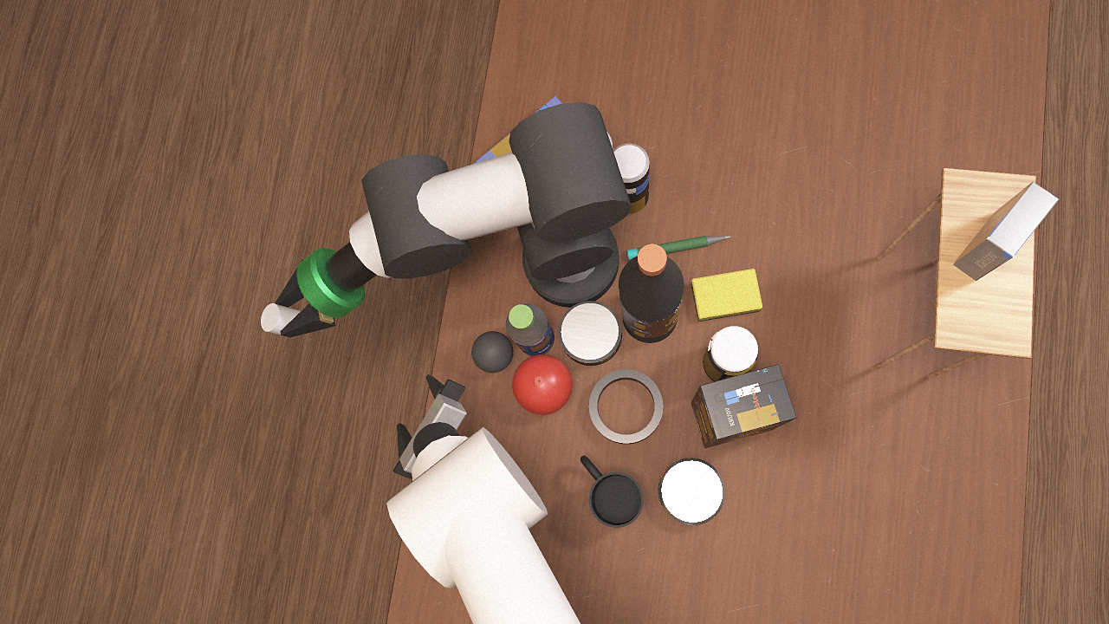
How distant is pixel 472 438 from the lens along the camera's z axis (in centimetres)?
80.1

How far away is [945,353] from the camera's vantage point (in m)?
1.14

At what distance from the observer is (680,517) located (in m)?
1.10

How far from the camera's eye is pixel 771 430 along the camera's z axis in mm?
1138

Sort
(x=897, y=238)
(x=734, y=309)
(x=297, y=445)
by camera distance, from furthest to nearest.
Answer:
1. (x=297, y=445)
2. (x=734, y=309)
3. (x=897, y=238)

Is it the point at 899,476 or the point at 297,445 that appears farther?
the point at 297,445

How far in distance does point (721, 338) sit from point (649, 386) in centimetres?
13.9

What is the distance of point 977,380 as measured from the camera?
113.0cm

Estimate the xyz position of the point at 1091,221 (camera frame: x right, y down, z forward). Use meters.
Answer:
(1.126, -0.190, 1.814)

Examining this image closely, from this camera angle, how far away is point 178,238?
2.01m

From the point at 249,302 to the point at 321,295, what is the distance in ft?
3.39

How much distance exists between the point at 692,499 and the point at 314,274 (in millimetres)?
546

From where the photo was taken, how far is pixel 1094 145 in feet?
6.06

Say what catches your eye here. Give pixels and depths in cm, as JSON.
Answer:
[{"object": "marker", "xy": [682, 244], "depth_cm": 119.1}, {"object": "sponge", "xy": [726, 295], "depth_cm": 116.1}]

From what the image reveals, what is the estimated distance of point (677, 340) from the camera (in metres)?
1.18

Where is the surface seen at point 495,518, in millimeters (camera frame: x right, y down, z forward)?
(-52, 180, 753)

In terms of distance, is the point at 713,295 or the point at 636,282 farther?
the point at 713,295

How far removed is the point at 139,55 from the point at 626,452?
5.552 feet
